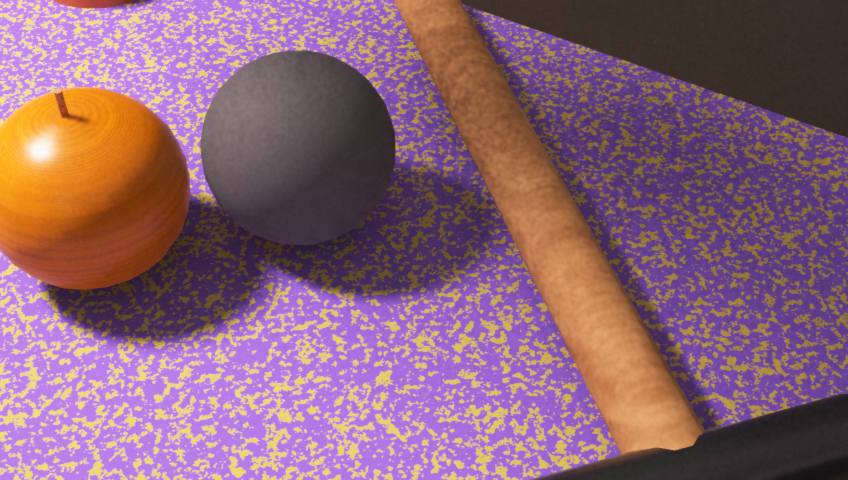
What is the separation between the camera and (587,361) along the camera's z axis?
0.369 metres

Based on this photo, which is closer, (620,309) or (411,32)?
(620,309)

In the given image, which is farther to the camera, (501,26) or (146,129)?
(501,26)

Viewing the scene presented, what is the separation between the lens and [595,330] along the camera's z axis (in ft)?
1.215

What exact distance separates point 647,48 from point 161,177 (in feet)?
1.557

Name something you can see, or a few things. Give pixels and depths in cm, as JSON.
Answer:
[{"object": "ball", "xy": [298, 147], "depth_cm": 38.3}]

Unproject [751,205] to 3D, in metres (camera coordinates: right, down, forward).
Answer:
(0.120, -0.013, 0.441)

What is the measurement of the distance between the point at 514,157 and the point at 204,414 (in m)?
0.138

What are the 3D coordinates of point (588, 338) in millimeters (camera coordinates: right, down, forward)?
(50, 30, 371)

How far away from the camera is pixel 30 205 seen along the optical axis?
373 millimetres

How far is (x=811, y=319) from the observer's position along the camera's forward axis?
15.87 inches

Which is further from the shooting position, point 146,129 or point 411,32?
point 411,32

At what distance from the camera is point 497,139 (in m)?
0.432

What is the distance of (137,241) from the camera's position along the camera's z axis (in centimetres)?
38.7

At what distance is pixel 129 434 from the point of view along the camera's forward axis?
374 millimetres

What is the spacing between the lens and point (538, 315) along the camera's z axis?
406 mm

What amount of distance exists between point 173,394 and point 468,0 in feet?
1.717

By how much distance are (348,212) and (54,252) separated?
9.4cm
